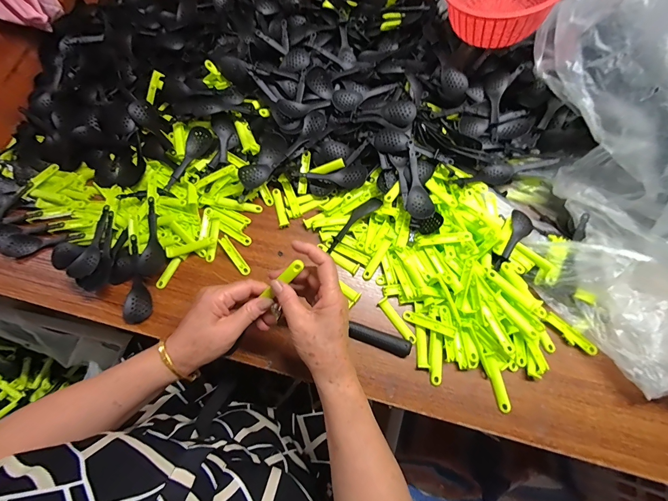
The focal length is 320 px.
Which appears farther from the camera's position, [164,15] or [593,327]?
[164,15]

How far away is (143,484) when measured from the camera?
24.9 centimetres

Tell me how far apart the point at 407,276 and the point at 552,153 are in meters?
0.327

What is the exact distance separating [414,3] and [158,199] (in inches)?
24.55

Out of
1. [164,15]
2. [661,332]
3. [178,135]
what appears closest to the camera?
[661,332]

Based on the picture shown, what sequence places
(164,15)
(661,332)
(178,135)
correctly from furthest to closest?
(164,15) → (178,135) → (661,332)

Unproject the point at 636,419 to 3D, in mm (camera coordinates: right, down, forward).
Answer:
(395, 221, 423)

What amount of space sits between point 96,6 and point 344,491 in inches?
38.50

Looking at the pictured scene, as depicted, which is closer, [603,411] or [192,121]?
[603,411]

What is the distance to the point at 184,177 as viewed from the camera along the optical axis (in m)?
0.546

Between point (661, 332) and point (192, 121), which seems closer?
point (661, 332)

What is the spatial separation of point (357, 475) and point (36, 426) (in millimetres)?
320

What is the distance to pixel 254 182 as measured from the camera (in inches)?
20.95

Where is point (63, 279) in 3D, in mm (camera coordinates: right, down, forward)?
(-423, 45, 506)

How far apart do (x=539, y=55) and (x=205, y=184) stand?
0.586 meters

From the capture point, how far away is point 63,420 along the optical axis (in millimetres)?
319

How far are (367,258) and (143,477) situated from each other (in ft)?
1.191

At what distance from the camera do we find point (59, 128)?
575 mm

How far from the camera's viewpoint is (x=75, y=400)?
33.1cm

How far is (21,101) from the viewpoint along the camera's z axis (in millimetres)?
581

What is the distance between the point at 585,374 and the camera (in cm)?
44.7

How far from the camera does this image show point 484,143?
1.816ft

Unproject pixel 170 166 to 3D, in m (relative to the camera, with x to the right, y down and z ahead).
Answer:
(-0.286, -0.148, 0.566)
